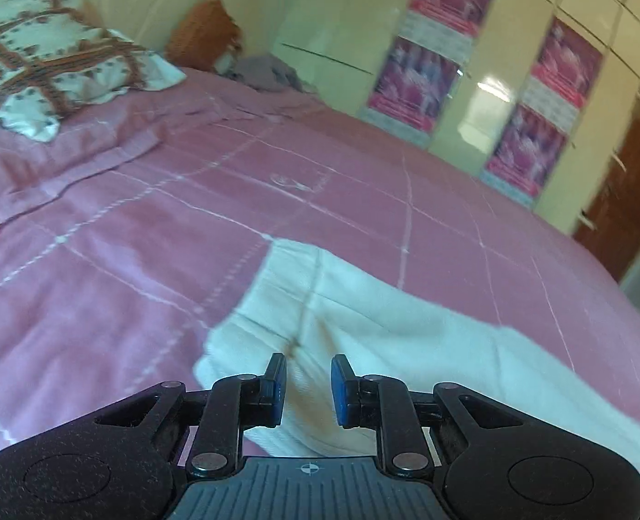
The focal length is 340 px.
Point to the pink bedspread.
[127, 261]
